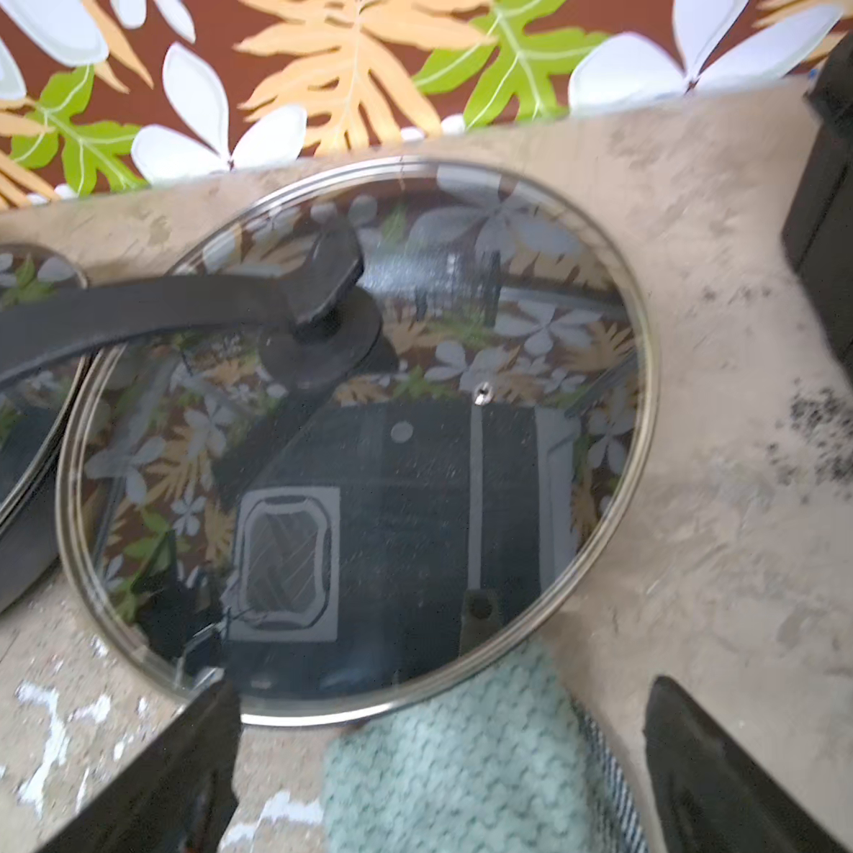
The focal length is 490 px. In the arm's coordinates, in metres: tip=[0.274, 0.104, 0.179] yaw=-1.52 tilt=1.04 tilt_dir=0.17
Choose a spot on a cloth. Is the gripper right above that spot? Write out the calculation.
Cloth: at (459, 770)
Going straight down, the gripper lands at: (502, 737)
Offset right in the picture ≈ -0.020 m
Offset up in the picture ≈ -0.012 m
Picture right, in the arm's axes = (cos(yaw), sin(yaw)) = (cos(-1.52), sin(-1.52)) = (0.051, -0.999)
Picture up, in the arm's axes = (-sin(yaw), cos(yaw)) = (0.999, 0.051)
Move = offset right · picture right + offset up · picture up = -0.020 · (0.051, -0.999) + (-0.012) · (0.999, 0.051) = (-0.013, 0.019) m
Target = tip + move = (0.274, 0.104) + (-0.013, 0.019) = (0.261, 0.123) m
Distance to move = √((-0.013)² + 0.019²) = 0.023 m
Lined up (within 0.02 m)? 0.023 ≥ 0.02, so no
